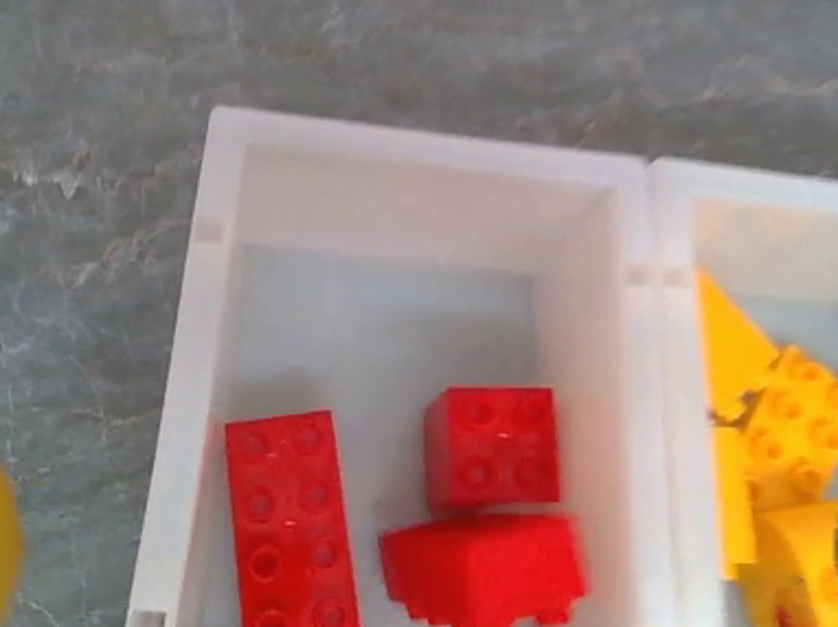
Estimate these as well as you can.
sideways offset the orange-yellow brick at [806, 413] vs gripper
[a] right 0.129 metres [b] left 0.129 metres
[a] right 0.129 metres
gripper to the red lego brick at [299, 608] move?? left right up down fwd back
[a] right 0.032 metres / down 0.127 metres / forward 0.092 metres [b] left 0.032 metres / down 0.127 metres / forward 0.092 metres [c] left 0.032 metres / up 0.127 metres / forward 0.092 metres [d] right 0.032 metres / up 0.127 metres / forward 0.092 metres
[b] left 0.032 metres / down 0.127 metres / forward 0.092 metres
The orange-yellow brick at [806, 413] is how far from the camera?
[a] 0.285 metres [b] 0.465 metres
[a] 0.285 metres
